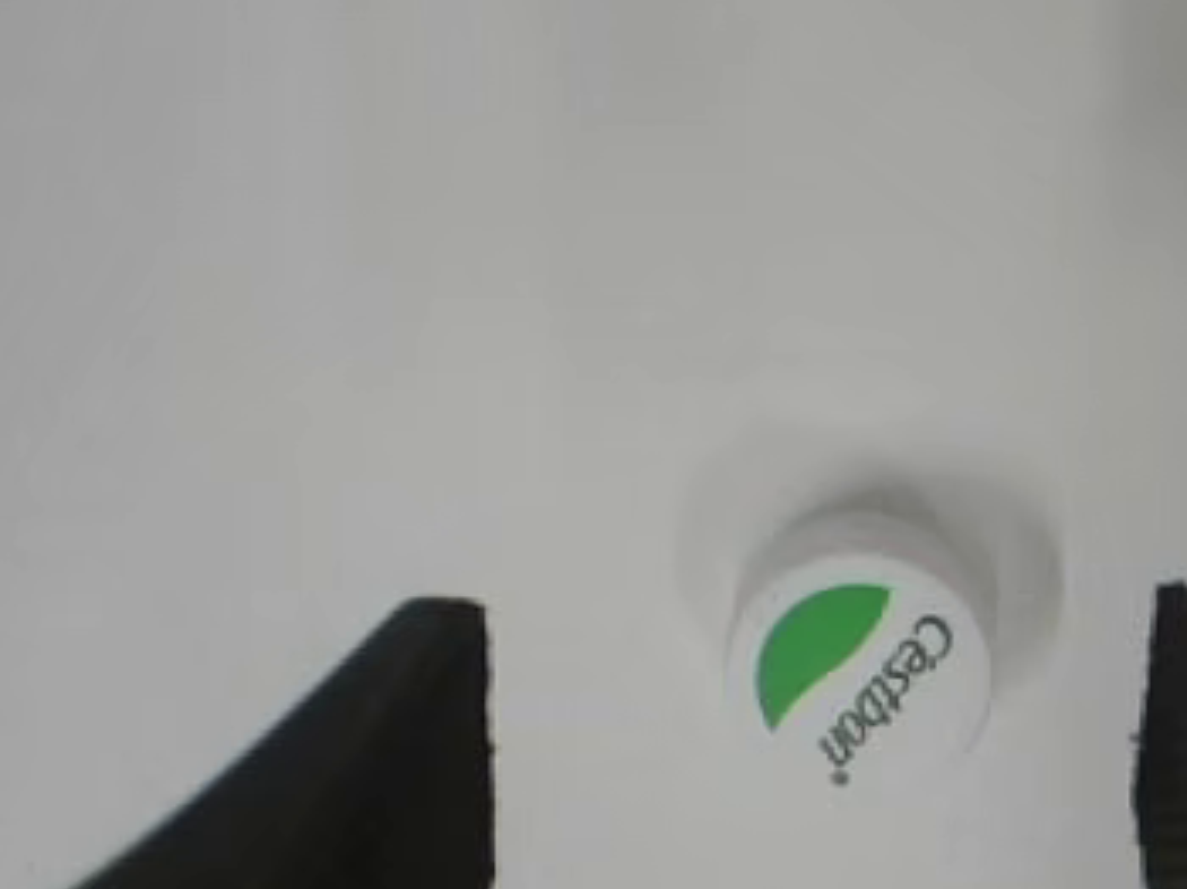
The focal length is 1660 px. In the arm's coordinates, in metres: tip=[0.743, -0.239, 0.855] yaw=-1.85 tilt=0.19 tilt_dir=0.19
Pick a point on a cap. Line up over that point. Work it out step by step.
Cap: at (859, 663)
Where the gripper would land: (873, 367)
Error right in the picture ~ 0.000 m
Error up in the picture ~ -0.031 m
Picture right, in the arm's axes = (cos(yaw), sin(yaw)) = (cos(-1.85), sin(-1.85)) = (-0.276, -0.961)
Picture up, in the arm's axes = (-sin(yaw), cos(yaw)) = (0.961, -0.276)
Move = error right * picture right + error up * picture up = 0.000 * (-0.276, -0.961) + (-0.031) * (0.961, -0.276) = (-0.030, 0.009) m
Goal = tip + move = (0.743, -0.239) + (-0.030, 0.009) = (0.713, -0.230) m
Distance to move = sqrt((-0.030)**2 + 0.009**2) = 0.031 m
Already lined up (within 0.02 m)? 0.031 >= 0.02, so no
